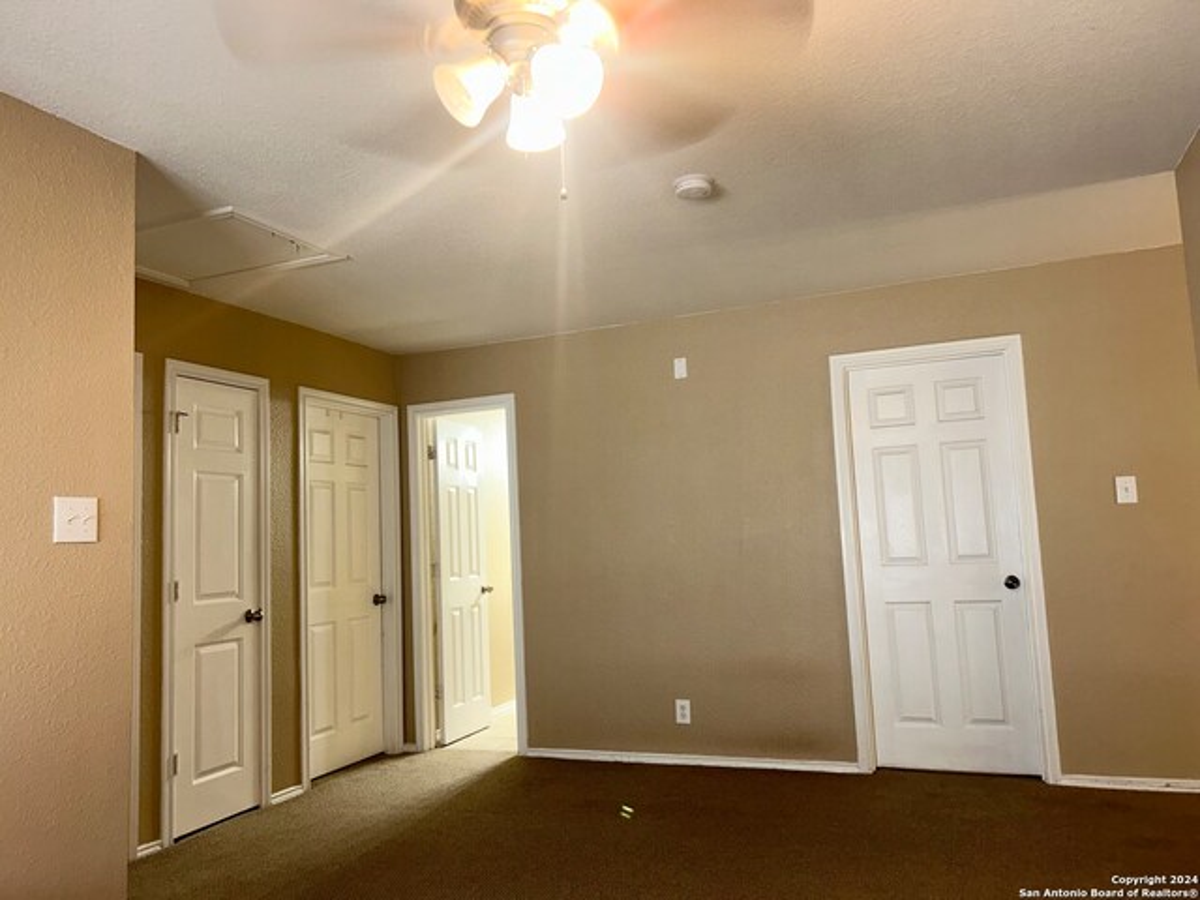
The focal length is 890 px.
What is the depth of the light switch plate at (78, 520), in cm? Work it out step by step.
Opposite edges: (75, 496), (75, 543)
Actual size ≈ 12.3 cm
Apparent size = 543 − 496 = 47 px
Depth = focal length × actual size / apparent size = 890 × 12.3 / 47 = 232.9 cm
